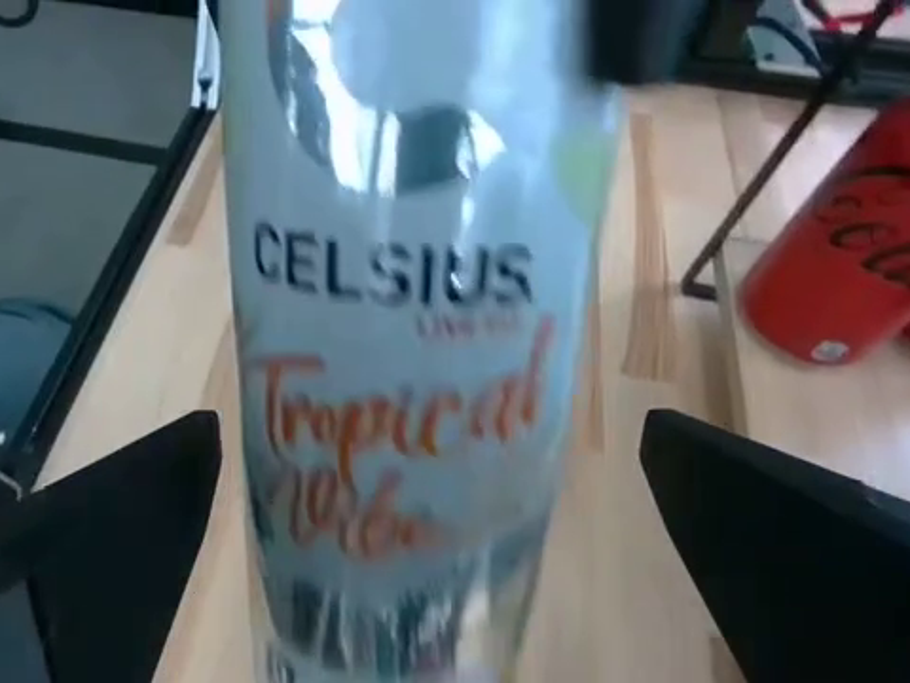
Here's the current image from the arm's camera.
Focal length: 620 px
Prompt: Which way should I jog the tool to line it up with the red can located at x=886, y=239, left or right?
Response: right

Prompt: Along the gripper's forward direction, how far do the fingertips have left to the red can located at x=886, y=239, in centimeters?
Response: 13.4 cm

